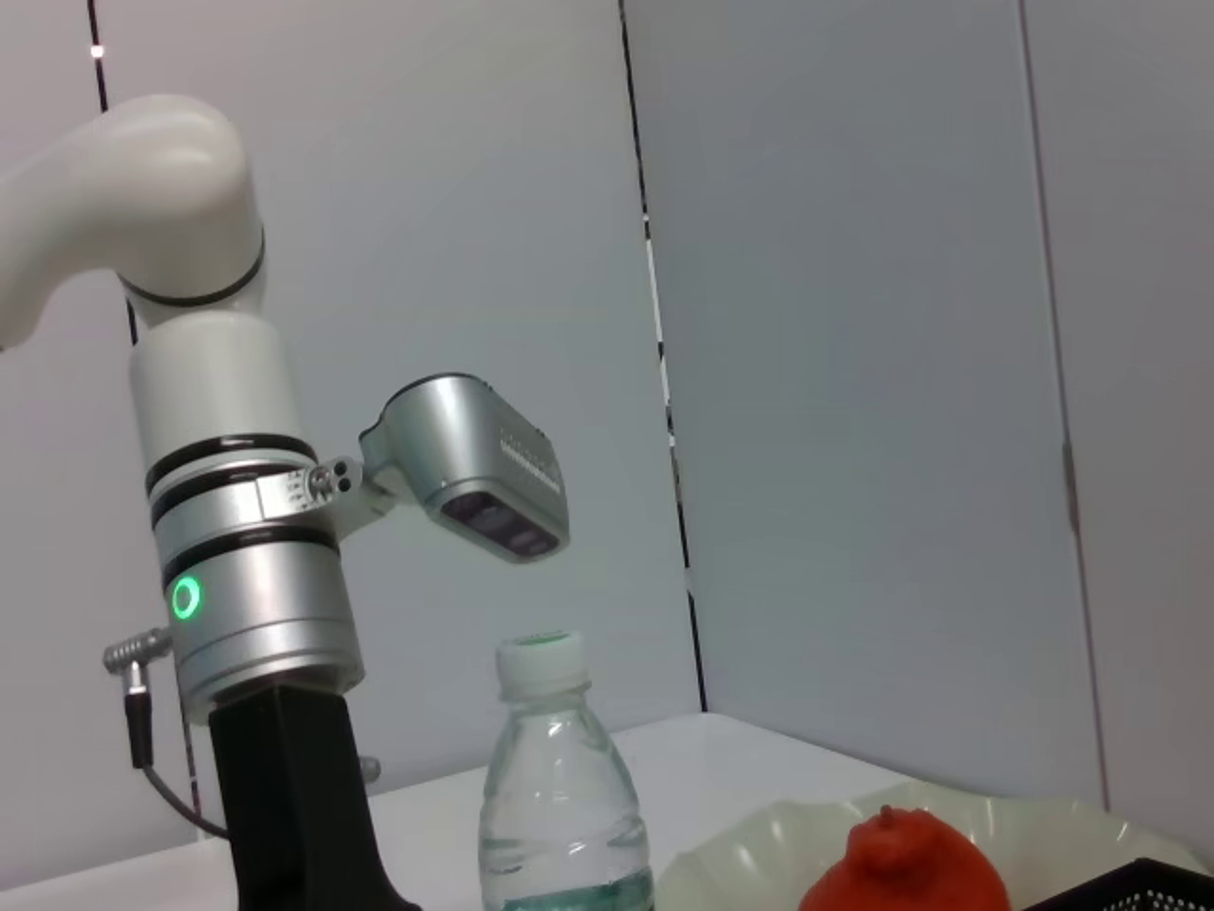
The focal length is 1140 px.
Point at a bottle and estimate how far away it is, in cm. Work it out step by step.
Pixel: (562, 830)
Endpoints: (488, 771), (626, 771)
Size in pixels = 626 - 488 = 138 px
Physical size ≈ 4.9 cm
Depth = focal length · physical size / size in pixels = 1140 · 4.9 / 138 = 40.5 cm
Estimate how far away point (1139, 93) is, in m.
0.557
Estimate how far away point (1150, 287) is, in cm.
56.4
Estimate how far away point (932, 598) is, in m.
0.725
